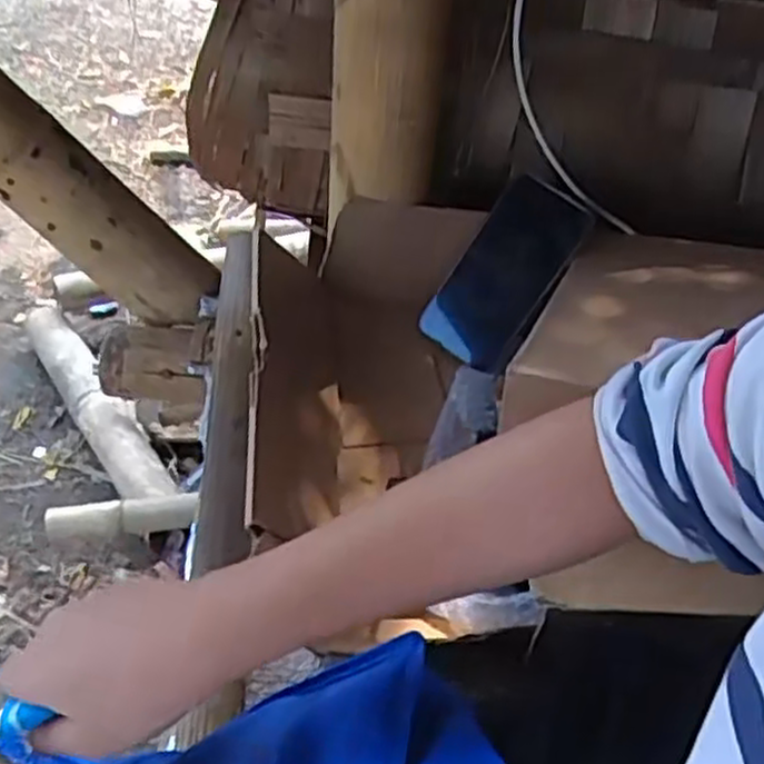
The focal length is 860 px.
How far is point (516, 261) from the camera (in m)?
0.721
